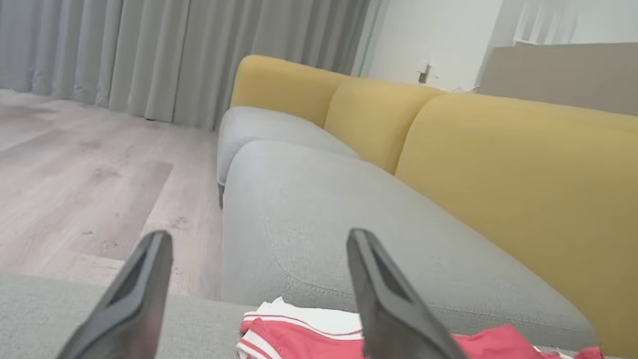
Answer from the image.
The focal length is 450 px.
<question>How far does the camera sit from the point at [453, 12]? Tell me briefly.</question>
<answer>It's roughly 227.1 centimetres from the lens.</answer>
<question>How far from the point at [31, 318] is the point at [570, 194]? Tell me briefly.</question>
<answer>About 95.2 centimetres apart.</answer>
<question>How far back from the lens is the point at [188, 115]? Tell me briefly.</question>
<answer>Looks like 356.2 centimetres.</answer>
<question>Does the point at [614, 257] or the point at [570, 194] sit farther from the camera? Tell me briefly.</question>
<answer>The point at [570, 194] is further away.</answer>
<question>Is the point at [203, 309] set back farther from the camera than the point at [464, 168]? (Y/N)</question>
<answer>N</answer>
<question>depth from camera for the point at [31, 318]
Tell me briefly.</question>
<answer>Maybe 30.9 centimetres.</answer>
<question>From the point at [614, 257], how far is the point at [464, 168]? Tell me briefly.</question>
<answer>Approximately 54.5 centimetres.</answer>
